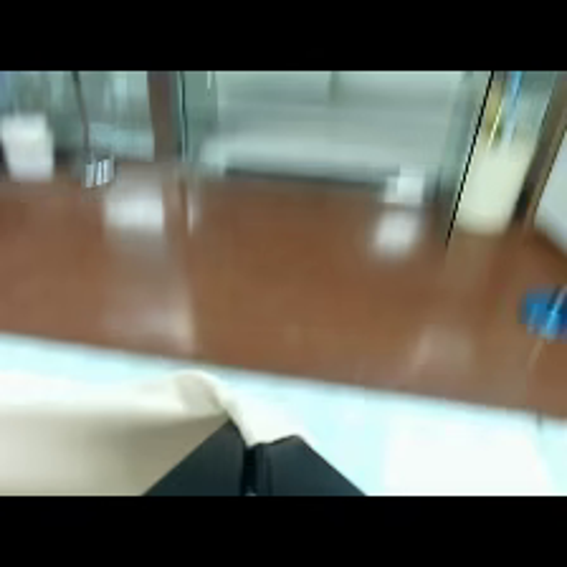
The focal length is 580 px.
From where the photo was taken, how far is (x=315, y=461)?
149 millimetres

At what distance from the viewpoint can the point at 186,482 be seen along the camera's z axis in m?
0.136

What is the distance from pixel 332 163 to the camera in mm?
1216

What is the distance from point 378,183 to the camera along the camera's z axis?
1.216 m

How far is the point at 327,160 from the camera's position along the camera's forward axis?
3.994ft
